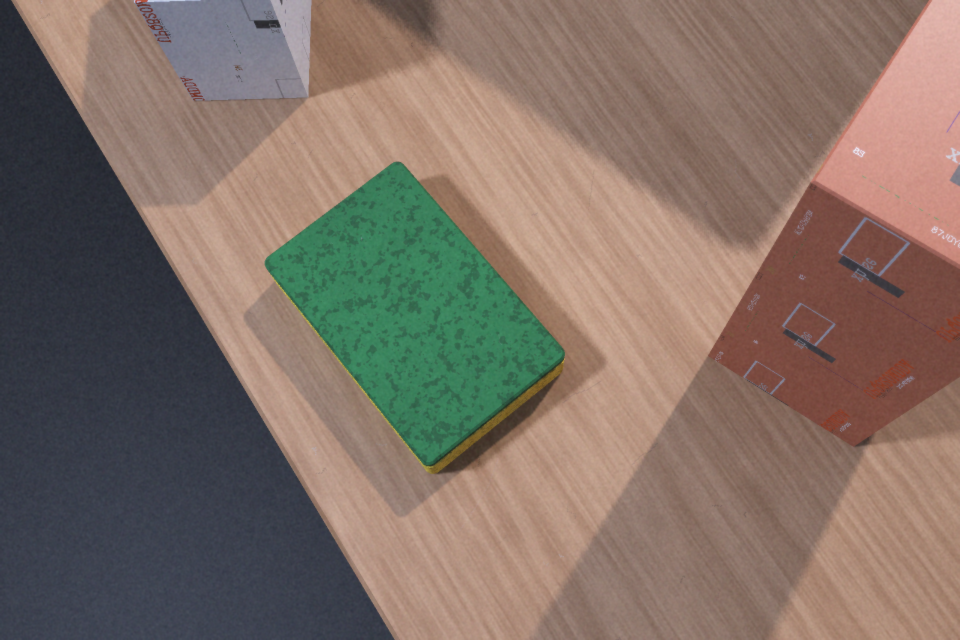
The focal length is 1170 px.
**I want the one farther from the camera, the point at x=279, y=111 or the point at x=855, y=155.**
the point at x=279, y=111

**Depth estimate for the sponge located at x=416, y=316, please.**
48.4 centimeters

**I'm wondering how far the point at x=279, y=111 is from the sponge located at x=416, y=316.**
12.9 centimeters

